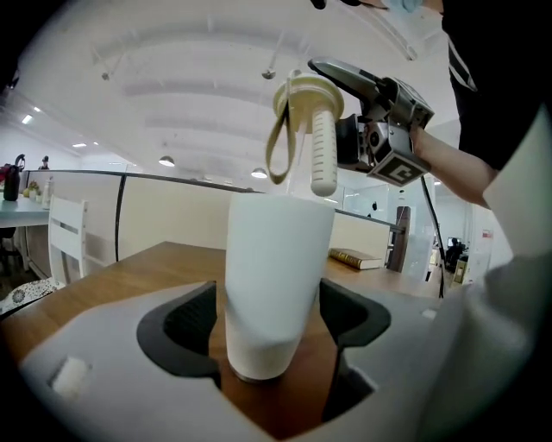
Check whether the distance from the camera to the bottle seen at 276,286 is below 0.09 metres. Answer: yes
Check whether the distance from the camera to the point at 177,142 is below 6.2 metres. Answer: yes
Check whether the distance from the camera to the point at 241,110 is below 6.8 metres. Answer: yes
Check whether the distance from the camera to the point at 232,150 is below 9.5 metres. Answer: yes
